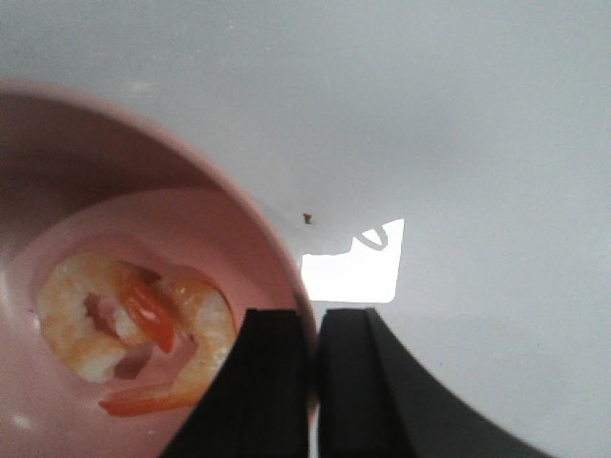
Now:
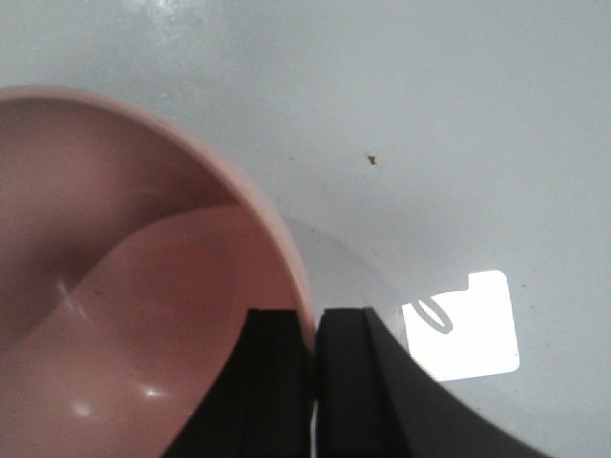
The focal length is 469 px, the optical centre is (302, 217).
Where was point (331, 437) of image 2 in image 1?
on the gripper
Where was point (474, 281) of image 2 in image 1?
hidden
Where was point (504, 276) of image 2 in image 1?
hidden
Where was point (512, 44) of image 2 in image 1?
[485, 116]
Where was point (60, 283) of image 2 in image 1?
out of view
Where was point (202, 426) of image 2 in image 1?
on the gripper
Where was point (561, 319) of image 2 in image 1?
hidden
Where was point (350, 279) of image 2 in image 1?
hidden
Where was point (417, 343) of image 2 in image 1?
hidden
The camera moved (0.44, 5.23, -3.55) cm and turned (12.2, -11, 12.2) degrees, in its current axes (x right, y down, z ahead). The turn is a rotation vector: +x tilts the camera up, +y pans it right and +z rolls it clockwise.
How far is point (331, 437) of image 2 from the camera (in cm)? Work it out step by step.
In image 1: it moves with the camera, so can't triangulate
Estimated depth ≈ 7.3 cm
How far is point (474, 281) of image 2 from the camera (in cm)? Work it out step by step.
In image 1: hidden, so can't triangulate
Estimated depth ≈ 19.4 cm
